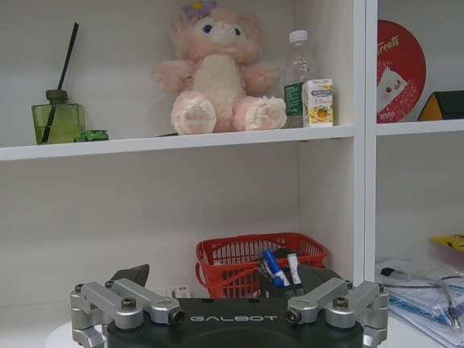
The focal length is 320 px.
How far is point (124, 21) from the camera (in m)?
0.66
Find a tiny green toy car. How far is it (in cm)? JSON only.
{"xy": [87, 136], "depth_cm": 53.1}
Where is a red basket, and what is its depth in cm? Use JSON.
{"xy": [230, 279], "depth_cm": 56.7}
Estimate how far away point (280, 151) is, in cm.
73.4
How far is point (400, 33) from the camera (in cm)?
64.6
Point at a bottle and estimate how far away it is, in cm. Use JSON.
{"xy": [300, 66], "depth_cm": 57.1}
